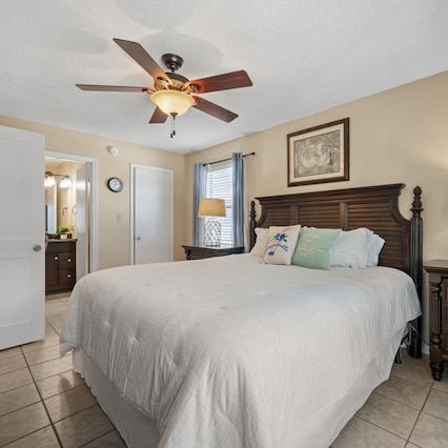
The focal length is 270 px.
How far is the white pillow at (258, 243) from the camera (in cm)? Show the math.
Edge pixels: (263, 227), (256, 256)
Physical span: about 34.9 cm
Span in pixels = sqrt((263 - 256)^2 + (256 - 227)^2) = 30 px
Distance from the camera = focal length * physical span / span in pixels = 270 * 34.9 / 30 = 314.1 cm
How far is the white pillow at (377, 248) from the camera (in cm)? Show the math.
Edge pixels: (372, 231), (370, 266)
Physical span: about 33.7 cm
Span in pixels = sqrt((372 - 370)^2 + (266 - 231)^2) = 35 px
Distance from the camera = focal length * physical span / span in pixels = 270 * 33.7 / 35 = 260.0 cm
